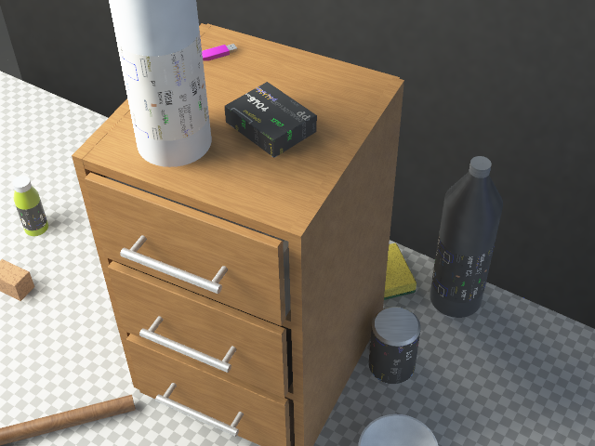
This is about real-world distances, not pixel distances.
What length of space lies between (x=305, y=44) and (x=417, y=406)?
2.692ft

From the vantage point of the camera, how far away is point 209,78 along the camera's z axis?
3.705 feet

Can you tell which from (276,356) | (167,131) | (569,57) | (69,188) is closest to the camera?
(167,131)

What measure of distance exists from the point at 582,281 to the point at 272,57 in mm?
972

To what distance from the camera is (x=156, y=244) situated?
1055 millimetres

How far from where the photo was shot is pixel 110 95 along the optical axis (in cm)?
232.9

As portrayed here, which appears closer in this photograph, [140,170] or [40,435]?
[140,170]

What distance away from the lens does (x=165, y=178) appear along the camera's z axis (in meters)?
1.00

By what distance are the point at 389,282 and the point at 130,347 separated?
0.46 m

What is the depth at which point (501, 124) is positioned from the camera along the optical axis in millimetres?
1677

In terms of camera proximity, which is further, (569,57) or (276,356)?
(569,57)

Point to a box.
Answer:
(271, 119)

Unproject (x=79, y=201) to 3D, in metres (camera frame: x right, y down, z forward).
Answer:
(-0.415, -0.042, 1.676)

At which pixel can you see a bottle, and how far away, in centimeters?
(466, 242), 133.9 centimeters

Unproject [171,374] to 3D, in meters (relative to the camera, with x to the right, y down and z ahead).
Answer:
(-0.182, 0.220, 1.272)

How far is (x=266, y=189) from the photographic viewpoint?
0.99 metres

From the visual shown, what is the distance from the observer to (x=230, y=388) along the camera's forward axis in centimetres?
121.9

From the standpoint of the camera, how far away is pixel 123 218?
3.446 feet

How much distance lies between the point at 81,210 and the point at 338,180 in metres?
0.80
